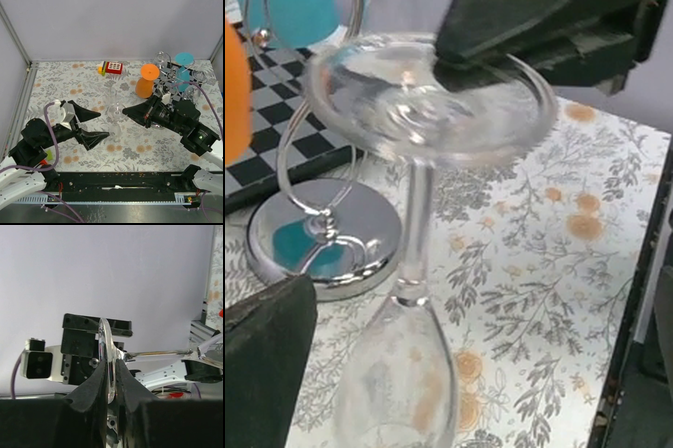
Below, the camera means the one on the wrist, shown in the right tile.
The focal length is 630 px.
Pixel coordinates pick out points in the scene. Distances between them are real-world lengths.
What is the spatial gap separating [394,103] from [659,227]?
576mm

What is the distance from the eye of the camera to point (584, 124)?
0.801 metres

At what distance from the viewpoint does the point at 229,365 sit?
0.343ft

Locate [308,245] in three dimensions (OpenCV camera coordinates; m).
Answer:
(-0.128, 0.019, 0.587)

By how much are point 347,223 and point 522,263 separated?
17.5 centimetres

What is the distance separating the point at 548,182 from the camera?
712 mm

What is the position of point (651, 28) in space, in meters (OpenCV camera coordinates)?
(0.076, -0.073, 0.226)

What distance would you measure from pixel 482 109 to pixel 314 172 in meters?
0.510

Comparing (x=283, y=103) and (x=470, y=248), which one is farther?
(x=283, y=103)

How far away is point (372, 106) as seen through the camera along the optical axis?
161 mm

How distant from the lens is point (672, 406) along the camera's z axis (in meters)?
0.518

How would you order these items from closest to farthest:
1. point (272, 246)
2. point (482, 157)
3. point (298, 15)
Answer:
point (482, 157) → point (298, 15) → point (272, 246)

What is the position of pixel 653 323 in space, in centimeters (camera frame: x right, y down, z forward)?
(19.2, 9.3, 57.5)

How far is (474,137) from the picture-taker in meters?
0.160

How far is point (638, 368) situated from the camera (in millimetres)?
544

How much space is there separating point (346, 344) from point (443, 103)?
40.1 centimetres

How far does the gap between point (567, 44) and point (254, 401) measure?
152 millimetres

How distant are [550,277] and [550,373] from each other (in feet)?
0.355

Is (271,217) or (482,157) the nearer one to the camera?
(482,157)

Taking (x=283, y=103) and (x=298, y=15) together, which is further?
(x=283, y=103)

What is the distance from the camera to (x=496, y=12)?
7.60 inches

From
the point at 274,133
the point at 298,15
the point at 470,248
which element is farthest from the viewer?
the point at 274,133

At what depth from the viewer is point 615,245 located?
0.652 metres
